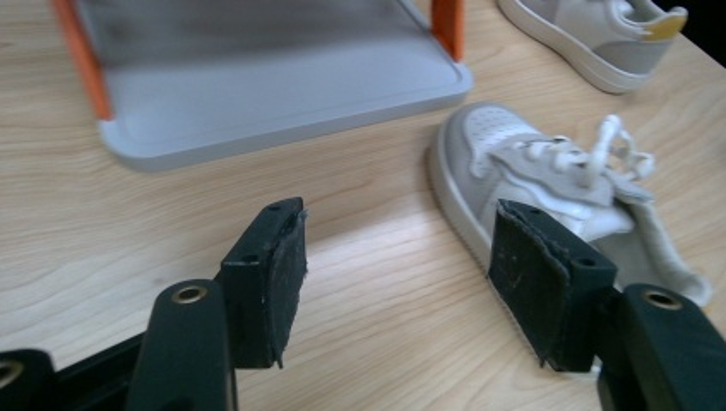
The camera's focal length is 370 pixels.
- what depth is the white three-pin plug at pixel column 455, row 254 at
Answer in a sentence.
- I can't see the white three-pin plug here.
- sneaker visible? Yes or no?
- yes
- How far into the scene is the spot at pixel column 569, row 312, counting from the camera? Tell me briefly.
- Around 6.8 centimeters.
